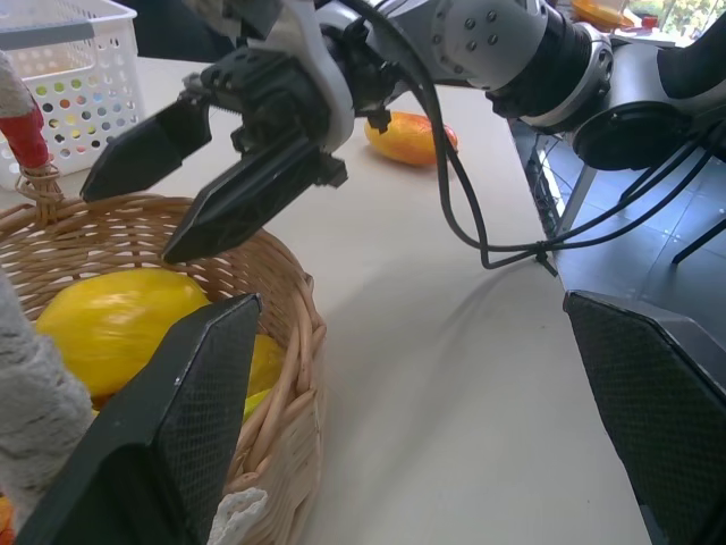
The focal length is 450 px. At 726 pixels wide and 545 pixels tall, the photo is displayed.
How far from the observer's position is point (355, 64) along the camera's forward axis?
0.726ft

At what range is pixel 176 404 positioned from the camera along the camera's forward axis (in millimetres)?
61

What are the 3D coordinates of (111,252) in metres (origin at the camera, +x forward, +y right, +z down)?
(0.250, -0.141, -0.012)

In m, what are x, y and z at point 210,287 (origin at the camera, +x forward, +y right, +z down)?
(0.262, -0.089, 0.008)

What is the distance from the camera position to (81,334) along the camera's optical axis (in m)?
0.204

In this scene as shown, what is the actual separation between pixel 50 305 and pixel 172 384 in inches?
7.81

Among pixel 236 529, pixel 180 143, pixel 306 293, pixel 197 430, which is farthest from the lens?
pixel 180 143

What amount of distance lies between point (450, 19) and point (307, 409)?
20.9cm

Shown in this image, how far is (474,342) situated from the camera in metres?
0.324

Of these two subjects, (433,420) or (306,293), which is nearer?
(306,293)

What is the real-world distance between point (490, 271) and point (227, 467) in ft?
1.094

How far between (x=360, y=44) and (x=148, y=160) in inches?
4.80

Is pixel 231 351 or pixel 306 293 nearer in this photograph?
pixel 231 351

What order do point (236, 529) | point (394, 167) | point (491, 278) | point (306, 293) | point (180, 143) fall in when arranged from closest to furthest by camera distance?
point (236, 529) < point (306, 293) < point (180, 143) < point (491, 278) < point (394, 167)

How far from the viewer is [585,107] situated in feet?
0.903

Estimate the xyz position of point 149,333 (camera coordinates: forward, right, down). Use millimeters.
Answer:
(211, -101, 28)

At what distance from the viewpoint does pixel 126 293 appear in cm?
21.5

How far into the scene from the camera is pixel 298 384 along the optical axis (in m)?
0.148

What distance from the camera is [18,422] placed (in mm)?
89

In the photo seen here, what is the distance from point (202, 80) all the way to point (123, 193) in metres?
0.071

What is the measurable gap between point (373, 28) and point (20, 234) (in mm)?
210

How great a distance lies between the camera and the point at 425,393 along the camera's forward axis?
0.288 meters
